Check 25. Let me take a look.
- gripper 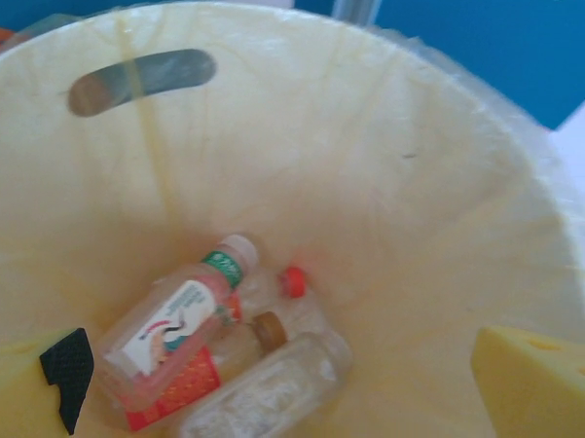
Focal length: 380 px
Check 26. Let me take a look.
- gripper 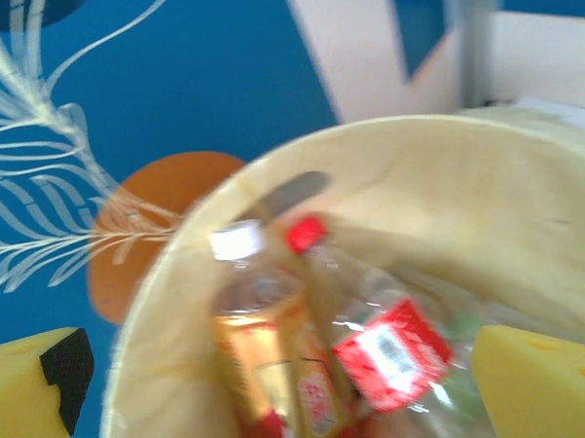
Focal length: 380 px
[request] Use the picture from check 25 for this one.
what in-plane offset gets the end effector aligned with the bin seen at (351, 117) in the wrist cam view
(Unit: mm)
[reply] 46 mm right, then 17 mm up
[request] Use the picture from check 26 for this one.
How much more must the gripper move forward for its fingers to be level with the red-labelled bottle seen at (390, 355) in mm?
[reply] 93 mm
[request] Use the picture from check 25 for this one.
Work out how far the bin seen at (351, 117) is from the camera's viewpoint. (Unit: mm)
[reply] 242 mm
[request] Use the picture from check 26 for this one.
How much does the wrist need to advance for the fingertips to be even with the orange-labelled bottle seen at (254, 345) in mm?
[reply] 94 mm
